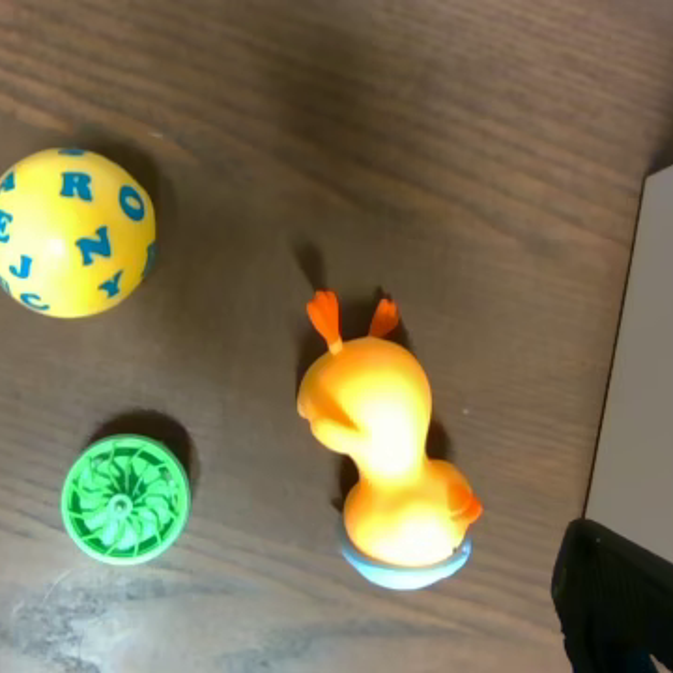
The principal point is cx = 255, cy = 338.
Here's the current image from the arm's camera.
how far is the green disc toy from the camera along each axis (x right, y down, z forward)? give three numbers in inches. -2.1, 2.4, 9.6
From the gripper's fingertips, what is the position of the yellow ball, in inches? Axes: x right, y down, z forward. -2.5, -3.0, 4.6
